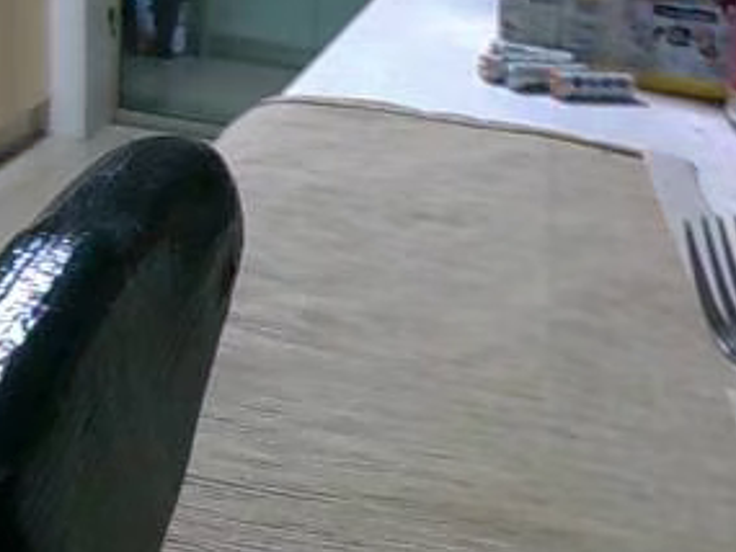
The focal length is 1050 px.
the spot at (x=675, y=174) observed depth (cm): 41.9
the spot at (x=543, y=150) / the spot at (x=675, y=174) distance (cm): 5.6
additional distance the spot at (x=497, y=254) beyond the spot at (x=241, y=455) (cm): 10.1
viewer distance to the spot at (x=543, y=150) (cm): 42.6
the spot at (x=437, y=499) or the spot at (x=32, y=346) in front: spot at (x=32, y=346)
estimated depth of the spot at (x=244, y=383) (cm): 25.7
estimated 3D distance, the spot at (x=32, y=346) to the spot at (x=437, y=499) (cm): 16.6
